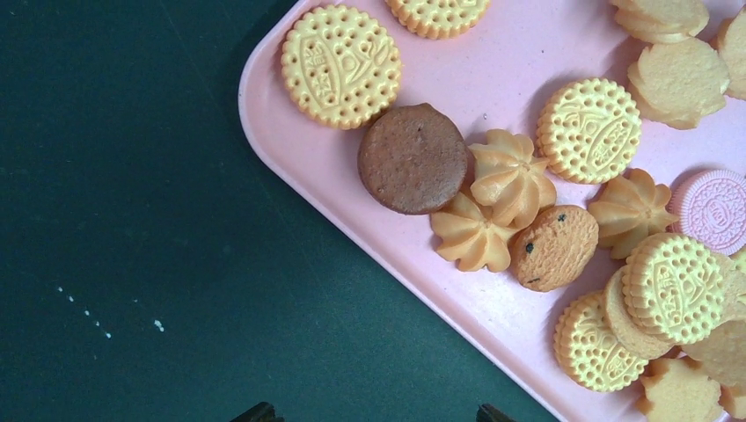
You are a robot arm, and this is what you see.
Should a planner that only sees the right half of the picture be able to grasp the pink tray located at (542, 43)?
yes

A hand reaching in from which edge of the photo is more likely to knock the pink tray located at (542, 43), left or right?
right

